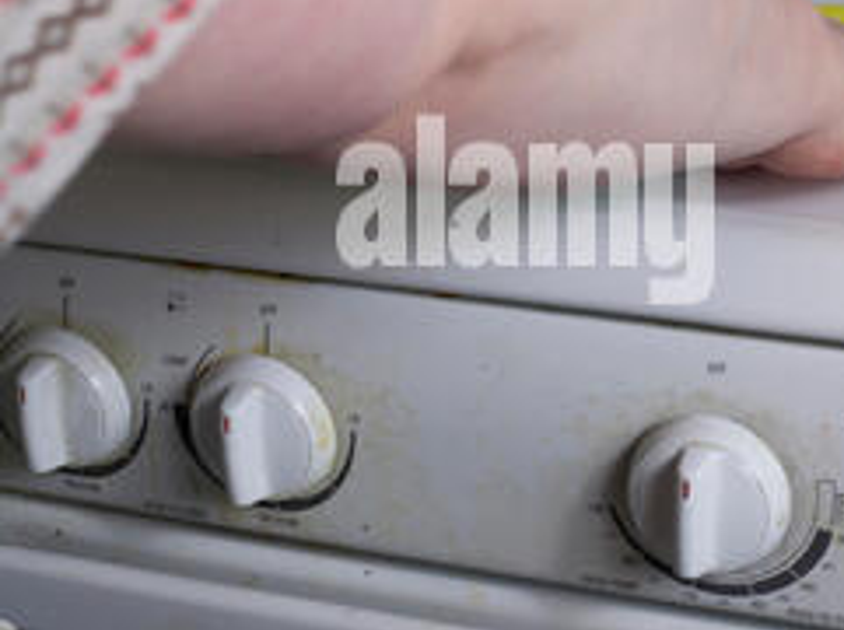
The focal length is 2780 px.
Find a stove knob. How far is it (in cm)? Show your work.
Position in the image: (705, 498)
Edges: (632, 456), (782, 540)
Apparent size = sqrt((782 - 632)^2 + (540 - 456)^2) = 172 px
Real size ≈ 5.0 cm
Distance = focal length * real size / apparent size = 2780 * 5.0 / 172 = 80.8 cm
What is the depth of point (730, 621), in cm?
84.1
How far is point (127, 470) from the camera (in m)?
0.892
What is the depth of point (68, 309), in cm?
88.7
